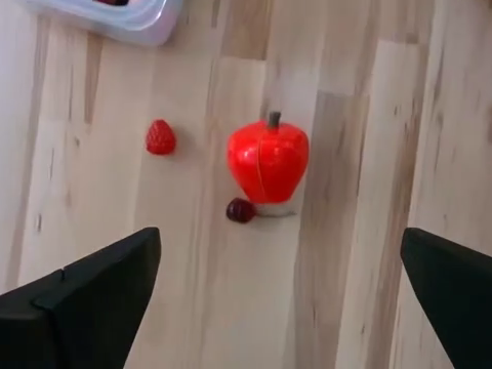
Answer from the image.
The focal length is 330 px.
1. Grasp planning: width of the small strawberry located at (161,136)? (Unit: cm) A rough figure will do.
2 cm
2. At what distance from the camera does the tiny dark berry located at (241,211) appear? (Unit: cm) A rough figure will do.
25 cm
